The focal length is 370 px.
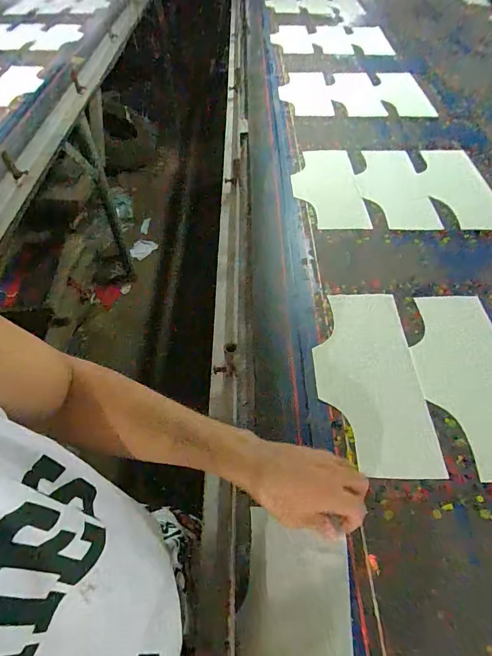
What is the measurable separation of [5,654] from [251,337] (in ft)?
1.511

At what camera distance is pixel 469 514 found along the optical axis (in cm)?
43.8

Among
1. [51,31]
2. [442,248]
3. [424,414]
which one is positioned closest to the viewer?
[424,414]

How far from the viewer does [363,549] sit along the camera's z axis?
0.415m

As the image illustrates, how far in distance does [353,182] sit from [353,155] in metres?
0.128

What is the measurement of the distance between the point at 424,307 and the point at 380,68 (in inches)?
51.70

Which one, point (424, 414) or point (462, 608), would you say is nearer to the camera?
point (462, 608)

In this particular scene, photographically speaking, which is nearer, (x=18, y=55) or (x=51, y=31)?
(x=18, y=55)

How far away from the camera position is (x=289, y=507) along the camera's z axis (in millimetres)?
384

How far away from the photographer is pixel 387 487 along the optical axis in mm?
452

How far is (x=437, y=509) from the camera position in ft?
1.447

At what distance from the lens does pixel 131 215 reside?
212.1 centimetres

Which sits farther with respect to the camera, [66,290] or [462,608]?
[66,290]

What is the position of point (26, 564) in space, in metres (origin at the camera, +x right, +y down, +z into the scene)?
(-0.117, 0.127, 0.199)

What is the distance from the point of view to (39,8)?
1873 millimetres

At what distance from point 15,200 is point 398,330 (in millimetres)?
937

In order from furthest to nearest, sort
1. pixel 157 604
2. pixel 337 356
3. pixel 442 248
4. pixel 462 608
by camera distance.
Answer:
1. pixel 442 248
2. pixel 337 356
3. pixel 462 608
4. pixel 157 604

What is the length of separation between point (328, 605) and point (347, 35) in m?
1.967

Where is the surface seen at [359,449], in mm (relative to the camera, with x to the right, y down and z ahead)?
(147, 158, 483)

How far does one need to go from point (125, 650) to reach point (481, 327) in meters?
0.612

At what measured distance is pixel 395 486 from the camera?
0.454 metres

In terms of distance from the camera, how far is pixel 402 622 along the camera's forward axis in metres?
0.380

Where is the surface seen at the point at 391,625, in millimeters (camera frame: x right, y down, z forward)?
(148, 302, 378)
